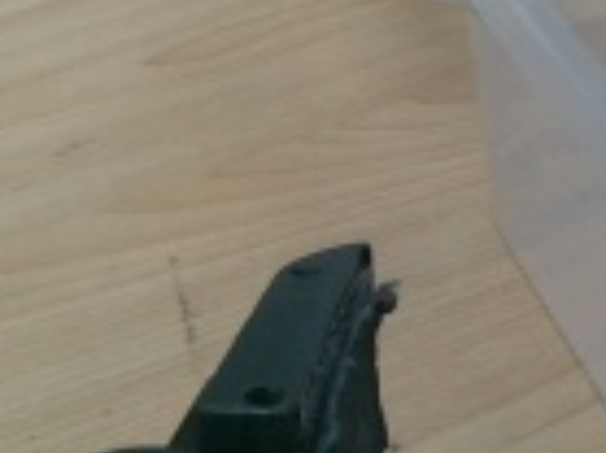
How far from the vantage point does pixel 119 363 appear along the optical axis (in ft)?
0.840

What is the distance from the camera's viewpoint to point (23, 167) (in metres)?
0.306

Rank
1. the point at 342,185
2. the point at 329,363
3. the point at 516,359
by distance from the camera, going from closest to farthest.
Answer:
the point at 329,363, the point at 516,359, the point at 342,185

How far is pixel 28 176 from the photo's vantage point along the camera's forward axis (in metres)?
0.303

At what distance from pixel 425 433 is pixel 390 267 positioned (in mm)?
50

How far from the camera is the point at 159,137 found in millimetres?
302

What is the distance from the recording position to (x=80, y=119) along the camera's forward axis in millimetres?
313

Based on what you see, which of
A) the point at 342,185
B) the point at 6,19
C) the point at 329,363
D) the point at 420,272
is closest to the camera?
the point at 329,363

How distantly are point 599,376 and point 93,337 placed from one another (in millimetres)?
132

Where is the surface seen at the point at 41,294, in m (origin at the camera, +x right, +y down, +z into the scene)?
(-0.070, 0.019, 0.275)

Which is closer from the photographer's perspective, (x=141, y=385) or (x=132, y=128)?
(x=141, y=385)

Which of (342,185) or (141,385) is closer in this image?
(141,385)

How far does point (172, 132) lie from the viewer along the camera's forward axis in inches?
11.89

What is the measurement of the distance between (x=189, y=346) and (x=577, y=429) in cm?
10.2

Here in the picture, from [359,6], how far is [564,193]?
0.145 metres

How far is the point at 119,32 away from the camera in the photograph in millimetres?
334

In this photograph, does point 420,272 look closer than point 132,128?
Yes

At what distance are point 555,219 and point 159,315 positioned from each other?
0.367ft

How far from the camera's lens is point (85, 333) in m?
0.264

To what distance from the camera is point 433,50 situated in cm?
30.1

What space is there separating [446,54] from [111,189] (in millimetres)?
110

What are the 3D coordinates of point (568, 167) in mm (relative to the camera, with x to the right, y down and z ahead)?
(54, -12, 188)

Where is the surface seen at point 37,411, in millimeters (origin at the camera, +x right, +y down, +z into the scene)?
(-66, 47, 253)
